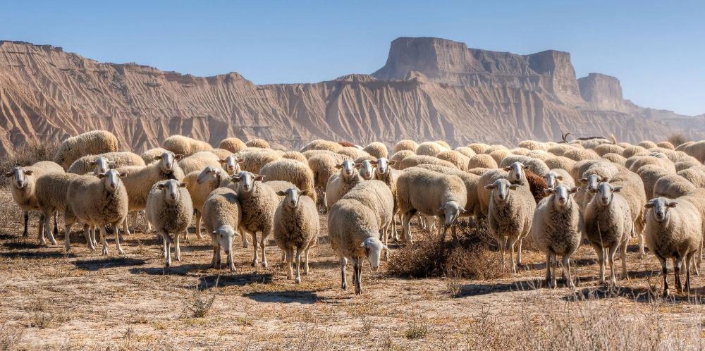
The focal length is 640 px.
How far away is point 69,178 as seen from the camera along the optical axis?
14211mm

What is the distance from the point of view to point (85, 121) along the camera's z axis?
7369 centimetres

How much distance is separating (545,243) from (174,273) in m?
6.36

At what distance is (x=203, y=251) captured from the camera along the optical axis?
13.8 metres

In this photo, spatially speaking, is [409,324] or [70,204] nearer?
[409,324]

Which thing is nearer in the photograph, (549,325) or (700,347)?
(700,347)

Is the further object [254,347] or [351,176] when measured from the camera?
[351,176]

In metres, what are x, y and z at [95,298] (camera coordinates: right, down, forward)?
(-3.71, 1.78, 9.24)

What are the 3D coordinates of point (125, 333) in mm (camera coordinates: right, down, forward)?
(-2648, 1835, 7449)

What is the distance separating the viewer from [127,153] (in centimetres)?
1822

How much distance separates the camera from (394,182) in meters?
15.4

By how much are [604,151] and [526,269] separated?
15994 mm

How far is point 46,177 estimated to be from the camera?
14195 mm

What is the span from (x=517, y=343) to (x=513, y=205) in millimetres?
6180

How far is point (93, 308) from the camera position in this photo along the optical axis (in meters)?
8.66

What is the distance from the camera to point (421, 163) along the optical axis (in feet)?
64.0

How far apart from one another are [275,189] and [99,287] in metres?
4.21

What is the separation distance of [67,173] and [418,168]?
26.8 ft

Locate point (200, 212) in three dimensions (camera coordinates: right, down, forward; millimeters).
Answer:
(-3711, 904, 15625)

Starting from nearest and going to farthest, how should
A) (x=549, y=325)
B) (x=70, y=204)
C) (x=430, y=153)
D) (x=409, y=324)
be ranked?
(x=549, y=325) → (x=409, y=324) → (x=70, y=204) → (x=430, y=153)

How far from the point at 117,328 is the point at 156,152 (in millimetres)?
13872

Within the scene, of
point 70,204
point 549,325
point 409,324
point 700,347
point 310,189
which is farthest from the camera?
point 310,189

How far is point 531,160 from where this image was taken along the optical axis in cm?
1819
